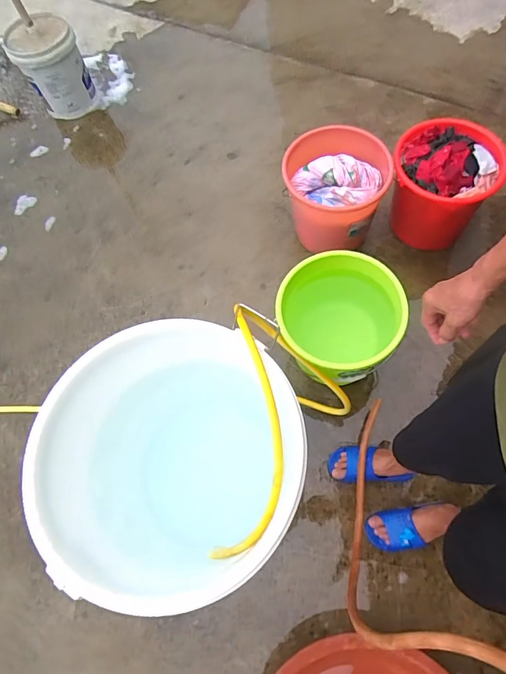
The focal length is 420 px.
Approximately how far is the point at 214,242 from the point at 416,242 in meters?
0.765

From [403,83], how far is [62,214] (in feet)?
5.363

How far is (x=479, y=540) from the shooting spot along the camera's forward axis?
2.503 feet

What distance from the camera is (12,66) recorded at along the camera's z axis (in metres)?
1.576

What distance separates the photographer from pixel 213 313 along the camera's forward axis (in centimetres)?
153.5

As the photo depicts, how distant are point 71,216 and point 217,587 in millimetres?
1424

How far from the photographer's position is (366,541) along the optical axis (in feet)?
3.843

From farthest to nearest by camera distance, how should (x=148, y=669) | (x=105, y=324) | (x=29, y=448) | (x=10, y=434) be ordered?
(x=105, y=324)
(x=10, y=434)
(x=148, y=669)
(x=29, y=448)

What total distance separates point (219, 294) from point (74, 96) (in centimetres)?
106.1

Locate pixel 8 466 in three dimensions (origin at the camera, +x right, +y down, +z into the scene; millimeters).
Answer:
(-743, 394, 1317)

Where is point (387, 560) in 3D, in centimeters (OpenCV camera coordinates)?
(37.3, 61.9, 116.0)

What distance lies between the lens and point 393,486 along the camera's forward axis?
122.1cm

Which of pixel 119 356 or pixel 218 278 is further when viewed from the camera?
pixel 218 278

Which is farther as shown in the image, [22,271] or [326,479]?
[22,271]

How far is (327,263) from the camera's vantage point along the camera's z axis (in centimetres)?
119.8

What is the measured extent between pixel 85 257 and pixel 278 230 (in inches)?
28.93

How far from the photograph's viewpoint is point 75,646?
111.4cm

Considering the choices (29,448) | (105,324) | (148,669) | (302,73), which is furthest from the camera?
(302,73)

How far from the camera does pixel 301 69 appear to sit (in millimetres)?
1999

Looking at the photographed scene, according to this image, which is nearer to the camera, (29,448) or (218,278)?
(29,448)

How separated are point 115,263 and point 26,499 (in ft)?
3.098

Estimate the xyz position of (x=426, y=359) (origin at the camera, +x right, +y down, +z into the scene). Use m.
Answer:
(0.584, 0.073, 1.384)

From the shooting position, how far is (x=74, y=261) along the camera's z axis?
1.591 metres
